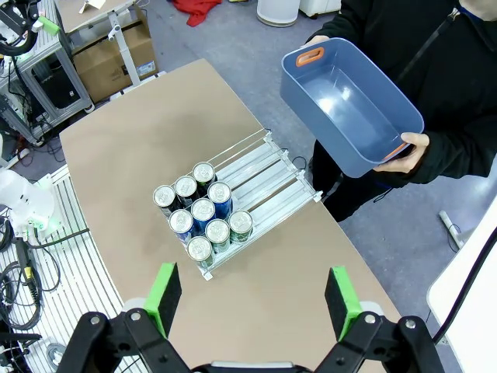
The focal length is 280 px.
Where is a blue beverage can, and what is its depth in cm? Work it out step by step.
Pixel: (180, 219)
Opposite edges: (175, 232), (191, 215)
Apparent span = √((191 − 175)² + (232 − 215)²) = 23 px
Actual span ≈ 4.9 cm
Depth = focal length × actual span / apparent span = 280 × 4.9 / 23 = 59.7 cm
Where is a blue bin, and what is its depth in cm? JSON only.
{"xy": [352, 108], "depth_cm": 58.6}
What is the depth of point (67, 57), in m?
1.336
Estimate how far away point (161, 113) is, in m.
0.843
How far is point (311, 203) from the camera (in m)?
0.754
